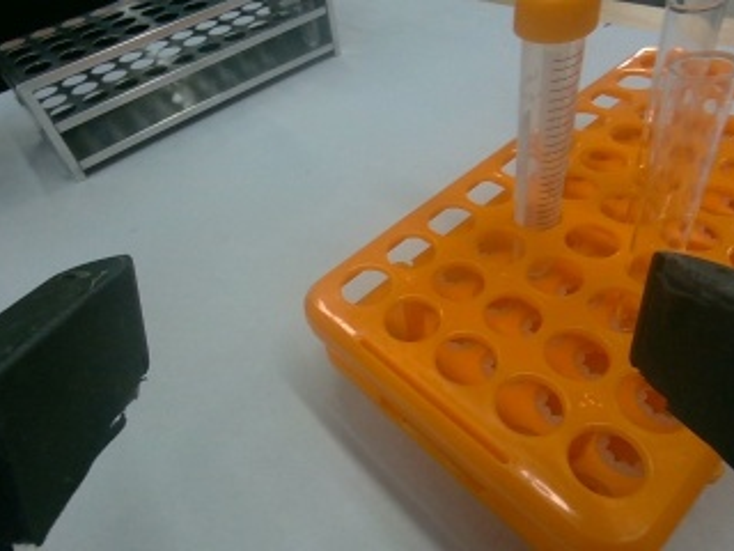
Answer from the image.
From the camera, how far is the spot at (563, 520)? (in cm) Answer in a sentence.
=> The depth is 12 cm.
From the camera, how far is the spot at (423, 329)? (in cm) Answer in a sentence.
=> The depth is 17 cm.
From the camera, how far is the metal rack at (166, 70)? (in cm) Answer in a sentence.
=> The depth is 36 cm.
From the camera, how far is the spot at (92, 418)? (in cm) Answer in a sentence.
=> The depth is 7 cm.
From the camera, how far is the spot at (496, 70)? (in cm) Answer in a sentence.
=> The depth is 38 cm.
From the camera, how far is the spot at (677, 485)? (in cm) Answer in a sentence.
=> The depth is 12 cm.
